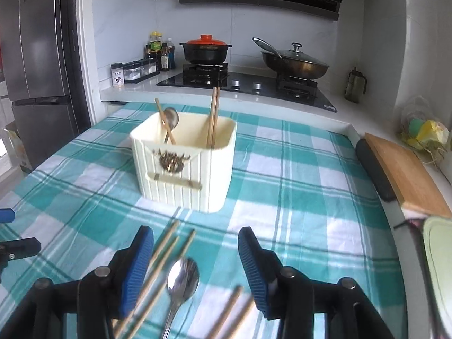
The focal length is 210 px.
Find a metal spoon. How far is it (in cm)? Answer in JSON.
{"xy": [183, 276], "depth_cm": 25.2}
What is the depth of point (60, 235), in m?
0.314
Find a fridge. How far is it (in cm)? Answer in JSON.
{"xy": [43, 75], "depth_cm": 84.7}
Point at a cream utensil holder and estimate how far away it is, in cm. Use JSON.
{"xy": [189, 175], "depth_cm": 32.8}
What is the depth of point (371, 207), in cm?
35.0
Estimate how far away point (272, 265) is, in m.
0.081
